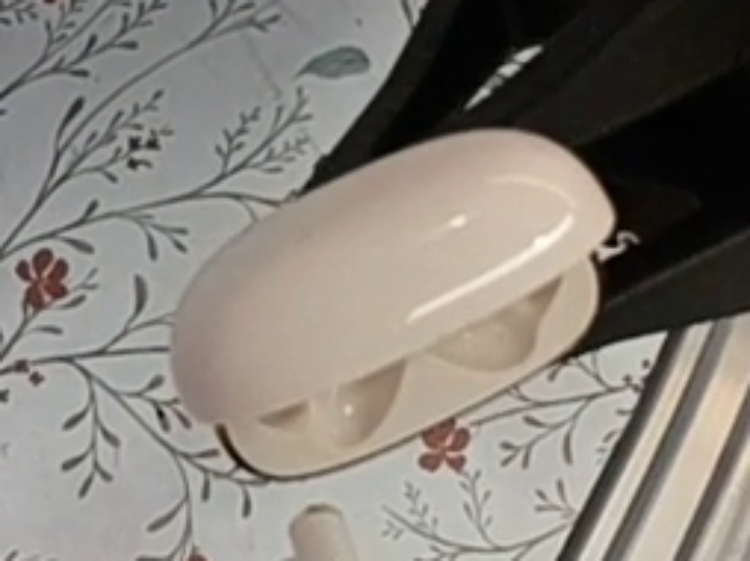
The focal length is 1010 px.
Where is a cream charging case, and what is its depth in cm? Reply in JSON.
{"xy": [420, 281], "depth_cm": 10.0}
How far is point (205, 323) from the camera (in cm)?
10.3
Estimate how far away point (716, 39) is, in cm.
12.8
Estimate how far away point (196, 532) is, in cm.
26.5
